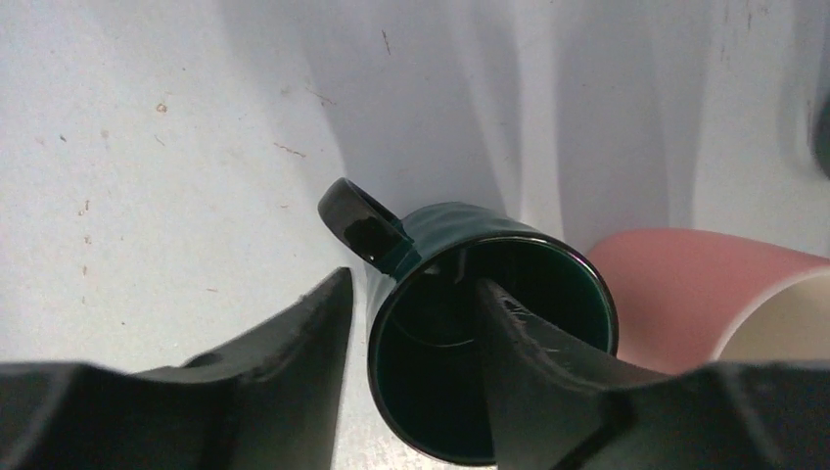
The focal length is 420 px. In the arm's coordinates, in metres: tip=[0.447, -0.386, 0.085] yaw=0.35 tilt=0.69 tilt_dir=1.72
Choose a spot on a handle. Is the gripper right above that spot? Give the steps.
Handle: at (357, 220)
Going straight down, the gripper lands at: (392, 246)
Gap right in the picture ≈ -0.019 m
Gap up in the picture ≈ 0.025 m
Picture right, in the arm's axes = (cos(yaw), sin(yaw)) = (cos(0.35), sin(0.35)) = (0.939, 0.343)
Picture up, in the arm's axes = (-sin(yaw), cos(yaw)) = (-0.343, 0.939)
Move = gap right * picture right + gap up * picture up = -0.019 * (0.939, 0.343) + 0.025 * (-0.343, 0.939) = (-0.026, 0.017) m
Target = tip + move = (0.447, -0.386) + (-0.026, 0.017) = (0.421, -0.369) m
Length of the move = sqrt((-0.026)^2 + 0.017^2) = 0.031 m
Lined up (within 0.02 m)? 0.031 >= 0.02, so no
